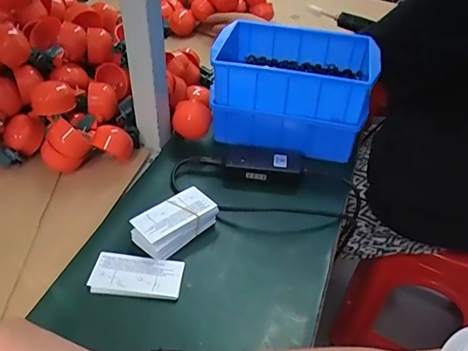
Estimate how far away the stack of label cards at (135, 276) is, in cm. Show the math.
Opposite edges: (91, 271), (181, 283)
True span ≈ 10.8 cm
Span in the image = sqrt((181 - 91)^2 + (283 - 271)^2) = 91 px
Focal length ≈ 450 px
Distance from the camera = focal length * true span / span in the image = 450 * 10.8 / 91 = 53.4 cm
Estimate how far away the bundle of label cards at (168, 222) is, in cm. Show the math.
Opposite edges: (137, 246), (212, 200)
True span ≈ 11.6 cm
Span in the image = sqrt((212 - 137)^2 + (246 - 200)^2) = 88 px
Distance from the camera = focal length * true span / span in the image = 450 * 11.6 / 88 = 59.3 cm
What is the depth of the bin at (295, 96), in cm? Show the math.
Opposite edges: (210, 64), (381, 64)
True span ≈ 28.9 cm
Span in the image = 381 - 210 = 171 px
Distance from the camera = focal length * true span / span in the image = 450 * 28.9 / 171 = 76.1 cm
